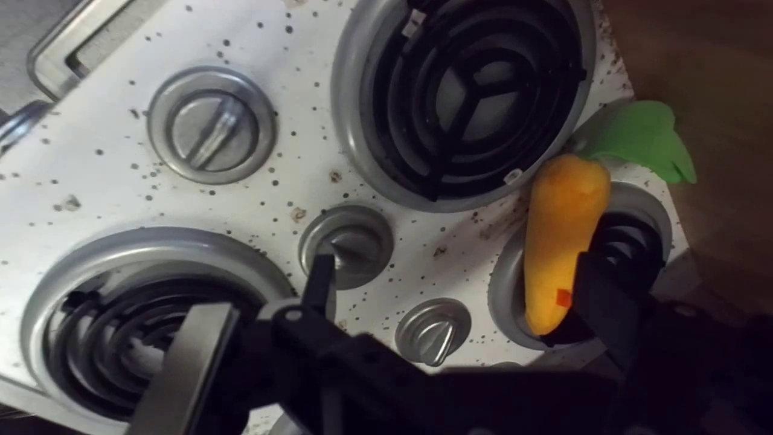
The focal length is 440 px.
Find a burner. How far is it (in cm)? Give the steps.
Pixel: (473, 79)
Opposite edges: (337, 105), (582, 105)
Apparent span = 582 - 337 = 245 px
Actual span ≈ 12.4 cm
Distance = focal length * actual span / apparent span = 440 * 12.4 / 245 = 22.3 cm
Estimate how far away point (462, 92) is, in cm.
20.7
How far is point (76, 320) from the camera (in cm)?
21.8
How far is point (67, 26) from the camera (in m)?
0.175
